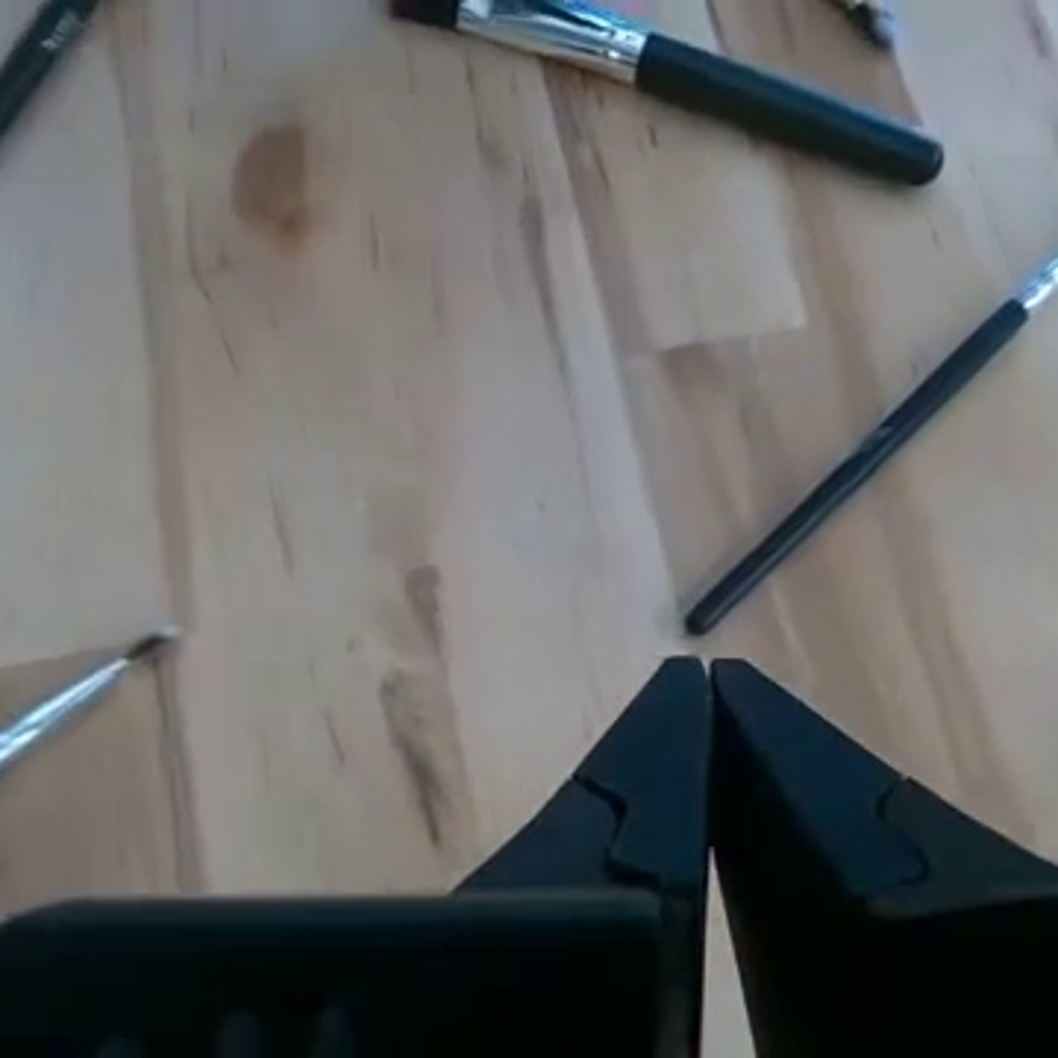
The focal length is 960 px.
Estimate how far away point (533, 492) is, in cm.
18.9
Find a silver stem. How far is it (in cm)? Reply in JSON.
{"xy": [45, 718], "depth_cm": 16.6}
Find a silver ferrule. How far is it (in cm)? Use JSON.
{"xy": [589, 48], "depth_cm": 22.6}
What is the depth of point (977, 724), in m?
0.18
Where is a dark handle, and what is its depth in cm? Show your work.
Location: (706, 83)
Edge pixels: (639, 58), (940, 169)
Span in the image = sqrt((940 - 639)^2 + (169 - 58)^2) = 321 px
Actual span: about 7.5 cm
Depth = focal length * actual span / span in the image = 960 * 7.5 / 321 = 22.4 cm
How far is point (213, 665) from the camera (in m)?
0.17
